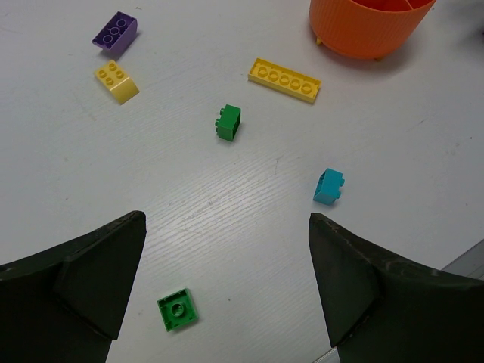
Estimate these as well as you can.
the teal brick at (329,186) vs the purple brick at (116,32) nearer: the teal brick
nearest pick (the flat green brick at (177,310), the small green brick at (228,122)): the flat green brick
the yellow brick at (116,80) max extent: 5.7 cm
measured distance the small green brick at (228,122) to the long yellow plate at (284,79): 11.4 cm
